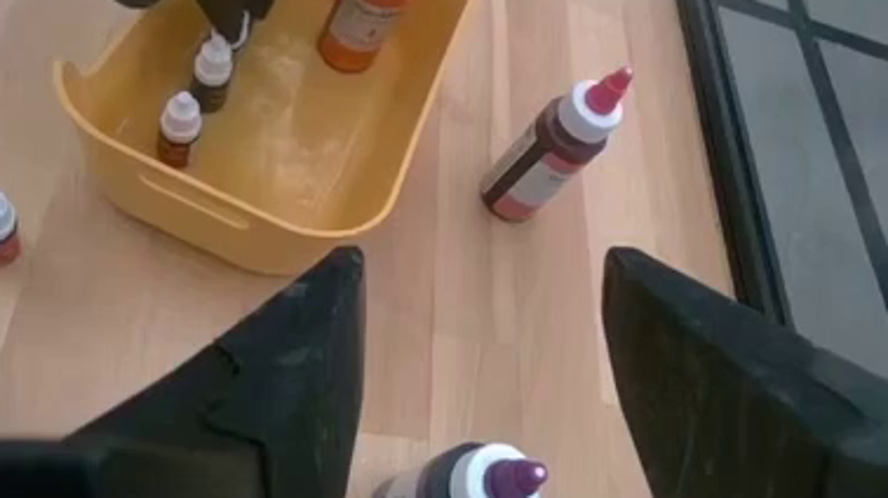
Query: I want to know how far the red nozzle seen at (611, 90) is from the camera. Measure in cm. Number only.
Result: 35.1
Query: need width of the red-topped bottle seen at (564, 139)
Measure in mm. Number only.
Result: 31
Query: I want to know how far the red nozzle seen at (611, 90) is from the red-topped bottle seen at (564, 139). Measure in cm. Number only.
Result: 3.4
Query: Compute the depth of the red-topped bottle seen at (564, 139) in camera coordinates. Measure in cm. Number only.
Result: 37.0
